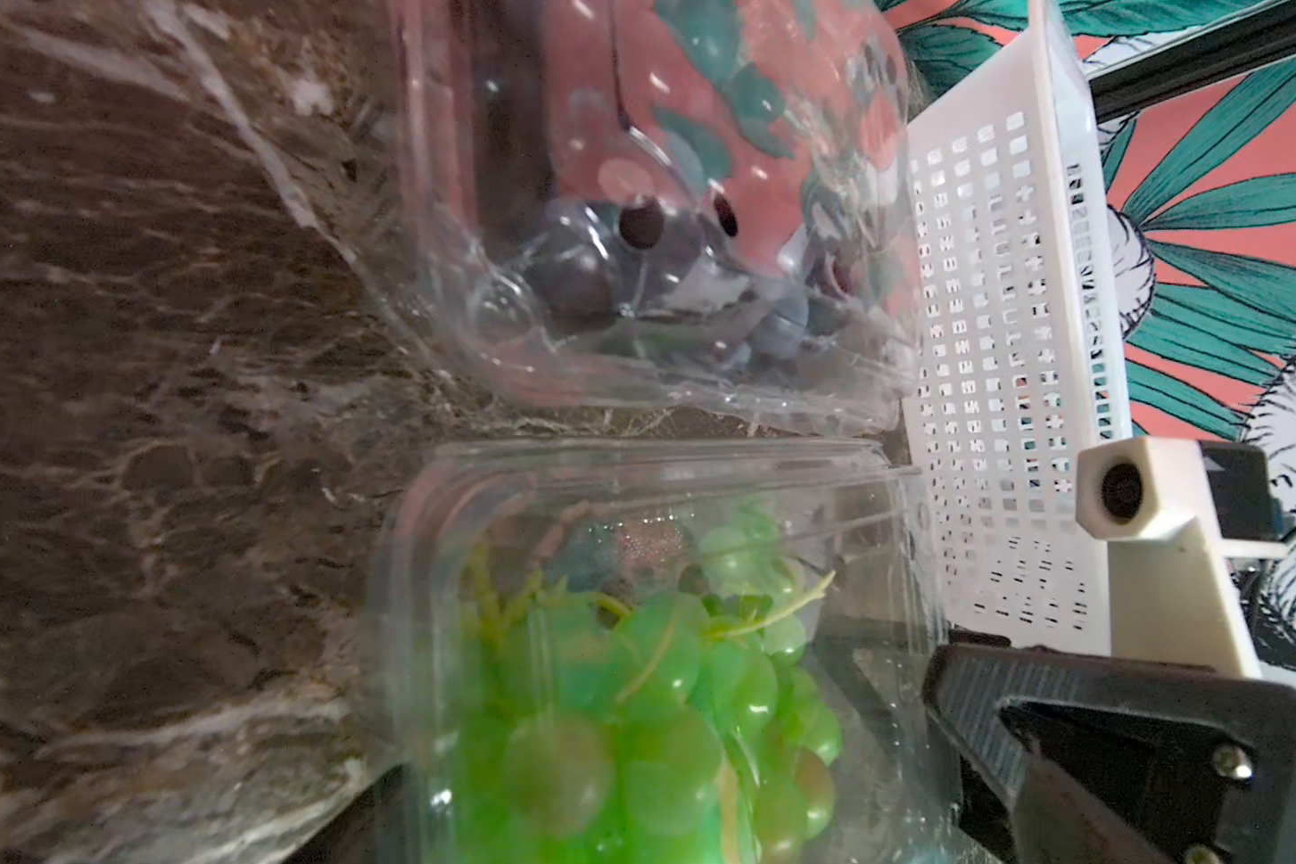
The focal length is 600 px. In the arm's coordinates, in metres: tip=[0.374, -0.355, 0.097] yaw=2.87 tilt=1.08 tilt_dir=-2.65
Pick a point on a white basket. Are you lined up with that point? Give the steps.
White basket: at (1019, 398)
Going straight down, the gripper lands at: (453, 726)
Error right in the image ≈ 0.249 m
Error up in the image ≈ 0.116 m
Image right, in the arm's axes = (cos(yaw), sin(yaw)) = (cos(2.87), sin(2.87)) = (-0.963, 0.268)
Image up, in the arm's axes = (-sin(yaw), cos(yaw)) = (-0.268, -0.963)
Move = error right · image right + error up · image up = 0.249 · (-0.963, 0.268) + 0.116 · (-0.268, -0.963) = (-0.271, -0.045) m
Goal = tip + move = (0.374, -0.355) + (-0.271, -0.045) = (0.103, -0.400) m
Length of the move = √((-0.271)² + (-0.045)²) = 0.275 m
Lined up (within 0.02 m)? 0.275 ≥ 0.02, so no
